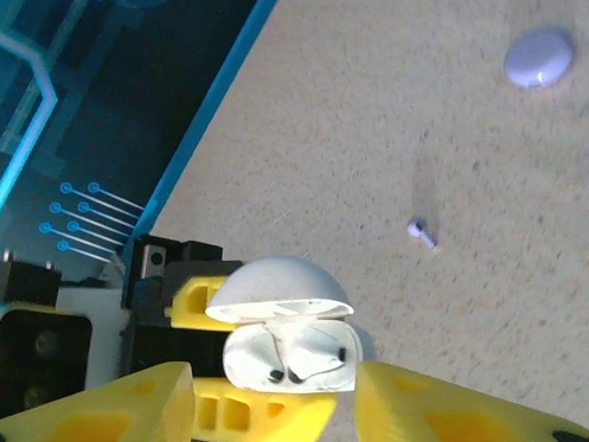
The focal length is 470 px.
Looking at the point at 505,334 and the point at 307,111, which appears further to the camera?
the point at 307,111

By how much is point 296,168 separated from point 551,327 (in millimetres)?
316

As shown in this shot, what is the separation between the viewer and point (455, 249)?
0.38 metres

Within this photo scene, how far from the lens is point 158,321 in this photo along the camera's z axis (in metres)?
0.18

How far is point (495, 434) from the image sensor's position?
0.07m

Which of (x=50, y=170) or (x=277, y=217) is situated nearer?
(x=277, y=217)

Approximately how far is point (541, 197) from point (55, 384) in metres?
0.34

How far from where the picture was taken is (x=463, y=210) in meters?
0.39

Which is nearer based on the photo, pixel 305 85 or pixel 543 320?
pixel 543 320

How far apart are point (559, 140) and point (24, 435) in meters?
0.39

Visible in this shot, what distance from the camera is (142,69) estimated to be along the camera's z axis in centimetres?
73.1

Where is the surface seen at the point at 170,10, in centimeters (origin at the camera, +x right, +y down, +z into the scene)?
(-20.0, -33.9, 72.4)

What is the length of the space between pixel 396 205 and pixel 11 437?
0.40 meters

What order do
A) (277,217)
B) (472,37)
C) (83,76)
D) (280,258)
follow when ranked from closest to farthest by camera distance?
1. (280,258)
2. (472,37)
3. (277,217)
4. (83,76)

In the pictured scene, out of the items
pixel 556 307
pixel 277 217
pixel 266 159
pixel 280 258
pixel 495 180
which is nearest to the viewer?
pixel 280 258

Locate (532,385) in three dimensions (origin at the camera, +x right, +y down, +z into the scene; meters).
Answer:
(0.153, 0.106, 0.309)

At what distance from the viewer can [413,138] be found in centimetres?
44.8

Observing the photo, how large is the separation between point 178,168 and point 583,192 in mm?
602

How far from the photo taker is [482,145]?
39.6 centimetres

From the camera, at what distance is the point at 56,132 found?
687 mm

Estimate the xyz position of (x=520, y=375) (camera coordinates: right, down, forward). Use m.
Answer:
(0.149, 0.102, 0.316)

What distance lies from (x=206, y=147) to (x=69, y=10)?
279 millimetres

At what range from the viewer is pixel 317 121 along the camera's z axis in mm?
554
